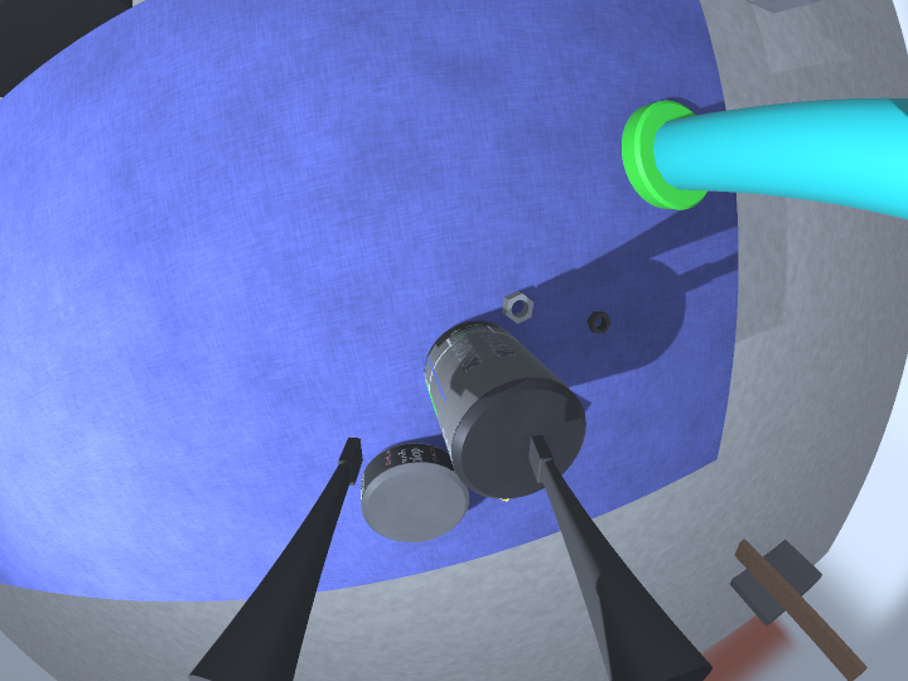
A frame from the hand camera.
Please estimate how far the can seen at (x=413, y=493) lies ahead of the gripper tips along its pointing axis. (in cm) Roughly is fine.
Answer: 9 centimetres
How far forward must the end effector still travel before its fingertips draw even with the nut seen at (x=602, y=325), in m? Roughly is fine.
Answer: 0.14 metres
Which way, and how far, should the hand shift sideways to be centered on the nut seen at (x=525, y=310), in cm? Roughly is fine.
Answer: right: 6 centimetres
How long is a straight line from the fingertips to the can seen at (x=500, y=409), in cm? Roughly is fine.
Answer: 3 centimetres
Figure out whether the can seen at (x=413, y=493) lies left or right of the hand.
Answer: left
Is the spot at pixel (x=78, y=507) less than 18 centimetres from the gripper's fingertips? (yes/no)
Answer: no
